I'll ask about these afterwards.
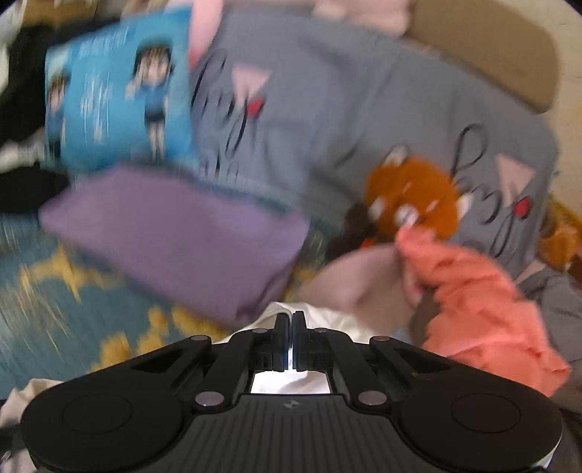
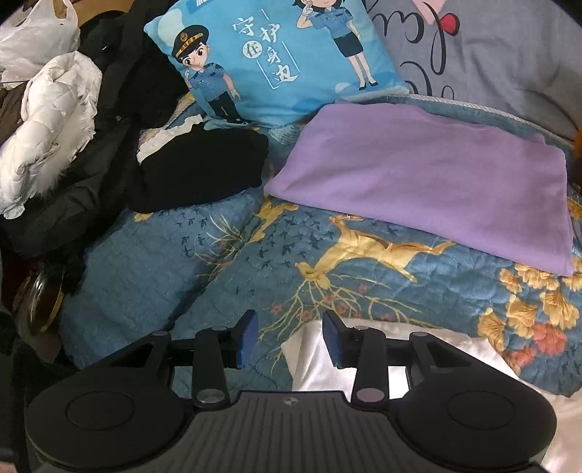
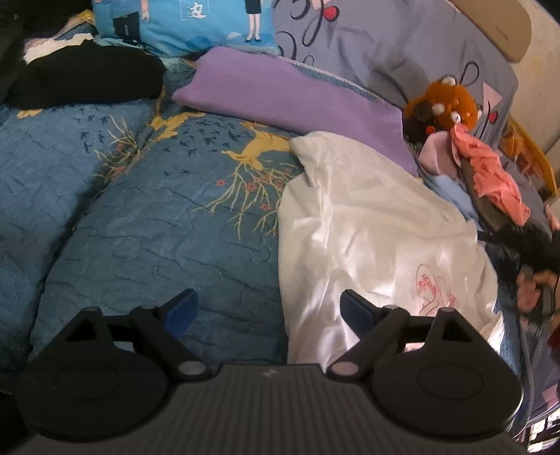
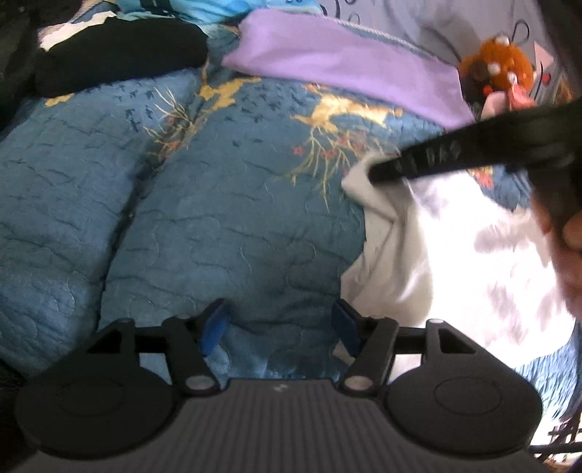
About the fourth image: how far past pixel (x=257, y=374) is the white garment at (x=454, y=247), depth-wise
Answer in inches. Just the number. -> 1.8
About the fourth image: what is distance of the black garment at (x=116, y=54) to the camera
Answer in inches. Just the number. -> 9.4
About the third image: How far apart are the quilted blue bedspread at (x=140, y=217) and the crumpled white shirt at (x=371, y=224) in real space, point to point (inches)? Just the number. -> 9.1
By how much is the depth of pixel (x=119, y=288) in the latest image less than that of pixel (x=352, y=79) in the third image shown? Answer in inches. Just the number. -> 14.7
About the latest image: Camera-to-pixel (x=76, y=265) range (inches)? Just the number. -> 7.0
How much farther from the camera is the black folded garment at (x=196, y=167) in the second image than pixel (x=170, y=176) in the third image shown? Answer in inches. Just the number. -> 6.6
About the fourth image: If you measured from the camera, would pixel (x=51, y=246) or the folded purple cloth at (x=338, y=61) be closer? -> pixel (x=51, y=246)
